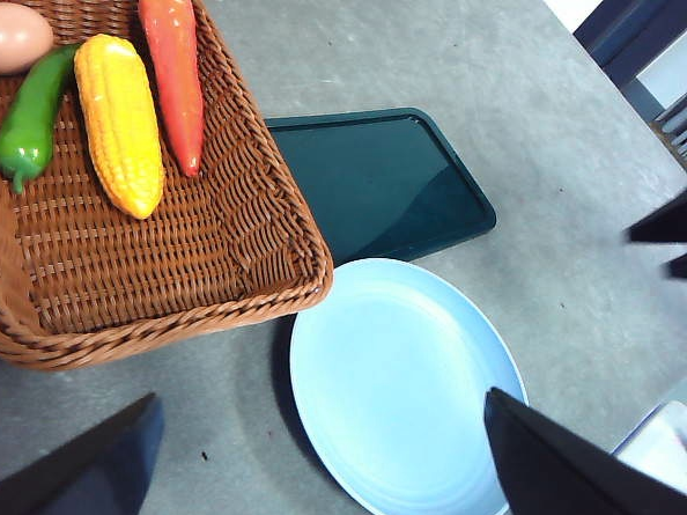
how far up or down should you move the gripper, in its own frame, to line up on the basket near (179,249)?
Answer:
down by 0.036m
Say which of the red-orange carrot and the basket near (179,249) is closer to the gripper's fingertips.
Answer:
the basket
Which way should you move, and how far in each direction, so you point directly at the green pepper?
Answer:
left by 0.182m and up by 0.049m
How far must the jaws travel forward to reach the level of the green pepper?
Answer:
0.226m
